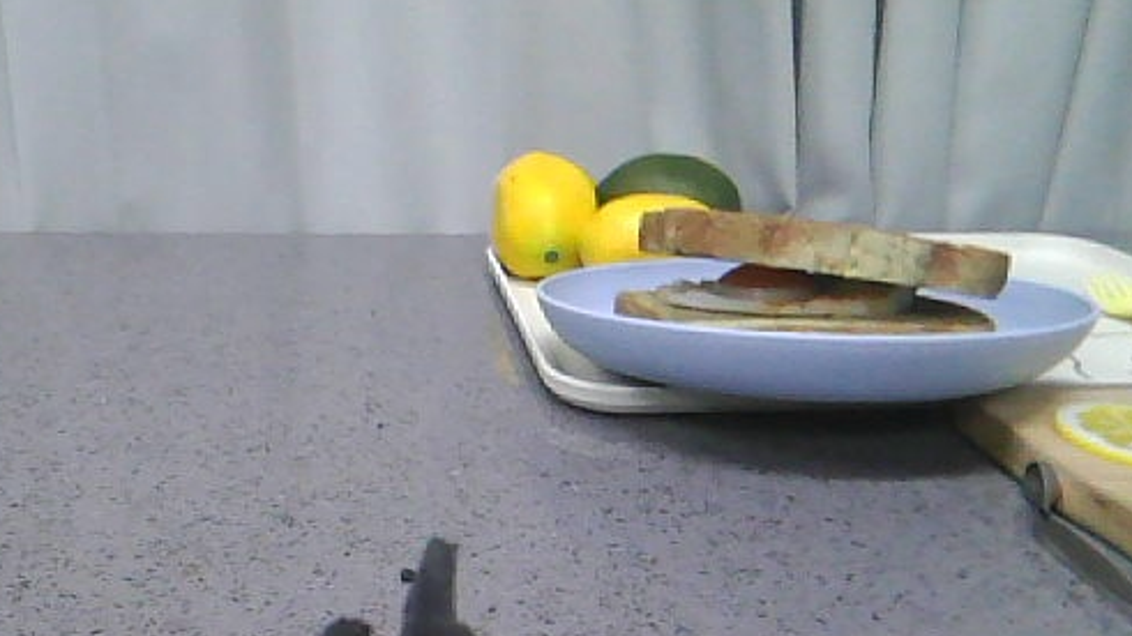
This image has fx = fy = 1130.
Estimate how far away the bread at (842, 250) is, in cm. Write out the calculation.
Physical size ~ 13.9 cm
Opposite edges: (641, 222), (1007, 273)
Size in the image = sqrt((1007 - 641)**2 + (273 - 222)**2) = 370 px
Distance from the camera = focal length * physical size / size in the image = 1130 * 13.9 / 370 = 42.5 cm
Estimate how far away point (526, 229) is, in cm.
63.0
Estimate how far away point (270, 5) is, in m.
0.714
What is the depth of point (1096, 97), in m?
0.768
